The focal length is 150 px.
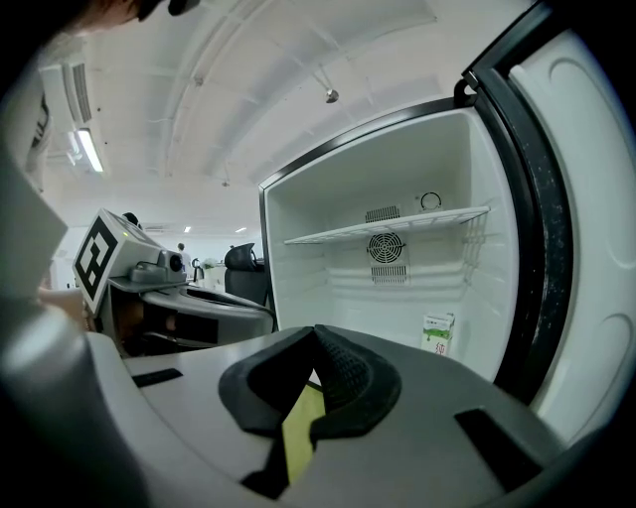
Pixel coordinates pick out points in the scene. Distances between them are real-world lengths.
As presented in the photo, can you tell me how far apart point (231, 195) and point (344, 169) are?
4.09 meters

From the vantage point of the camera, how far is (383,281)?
1.197 ft

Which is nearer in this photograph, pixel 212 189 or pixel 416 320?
pixel 416 320

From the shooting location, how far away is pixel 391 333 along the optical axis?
1.135ft

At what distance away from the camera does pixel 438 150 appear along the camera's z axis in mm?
163

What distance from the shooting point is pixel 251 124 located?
6.752 ft

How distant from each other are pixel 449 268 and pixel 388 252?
147 mm

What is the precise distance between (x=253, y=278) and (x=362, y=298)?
2.187 ft

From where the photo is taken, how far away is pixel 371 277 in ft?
1.26

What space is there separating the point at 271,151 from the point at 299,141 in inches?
25.66

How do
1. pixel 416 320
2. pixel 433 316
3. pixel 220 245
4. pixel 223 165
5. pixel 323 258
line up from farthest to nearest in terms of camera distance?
pixel 220 245, pixel 223 165, pixel 323 258, pixel 416 320, pixel 433 316

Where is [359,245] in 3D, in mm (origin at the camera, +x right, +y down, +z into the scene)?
(115, -18, 397)

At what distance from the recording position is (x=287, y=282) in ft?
1.08

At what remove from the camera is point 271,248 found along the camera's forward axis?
30.5cm

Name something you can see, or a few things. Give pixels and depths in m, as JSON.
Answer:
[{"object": "small carton", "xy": [435, 333], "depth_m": 0.197}]

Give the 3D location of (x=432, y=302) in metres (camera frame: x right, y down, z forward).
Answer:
(0.271, 0.117, 0.290)

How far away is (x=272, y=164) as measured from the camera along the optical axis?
322.4 cm

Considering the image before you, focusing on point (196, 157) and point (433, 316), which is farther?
point (196, 157)
